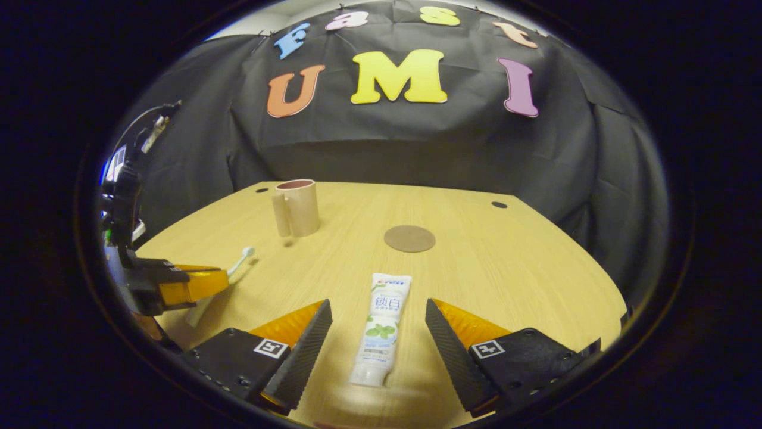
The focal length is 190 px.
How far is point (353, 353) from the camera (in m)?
0.13
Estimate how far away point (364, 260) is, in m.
0.27
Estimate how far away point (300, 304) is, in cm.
18.5
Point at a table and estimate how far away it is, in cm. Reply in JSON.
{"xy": [506, 269], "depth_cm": 23.9}
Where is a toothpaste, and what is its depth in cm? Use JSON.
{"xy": [381, 328], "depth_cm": 14.5}
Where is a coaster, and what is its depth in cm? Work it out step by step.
Location: (409, 238)
Opposite edges: (384, 238), (435, 238)
Size in pixels = 435 - 384 = 51 px
Actual size ≈ 9.2 cm
Depth = focal length * actual size / size in pixels = 190 * 9.2 / 51 = 34.3 cm
